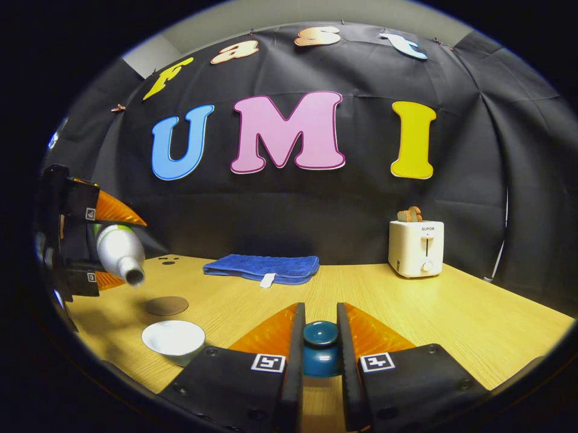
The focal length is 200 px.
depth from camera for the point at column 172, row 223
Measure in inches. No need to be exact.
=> 28 inches.
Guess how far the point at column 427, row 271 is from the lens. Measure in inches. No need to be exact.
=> 15 inches.
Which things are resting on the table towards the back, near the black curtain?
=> A folded blue towel and a toaster
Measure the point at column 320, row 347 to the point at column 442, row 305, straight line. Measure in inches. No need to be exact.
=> 13 inches.
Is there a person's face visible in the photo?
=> No, there is no face in view.
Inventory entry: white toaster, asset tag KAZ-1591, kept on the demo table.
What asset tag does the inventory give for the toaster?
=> KAZ-1591
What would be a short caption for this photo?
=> Robot grippers at work on a wooden table
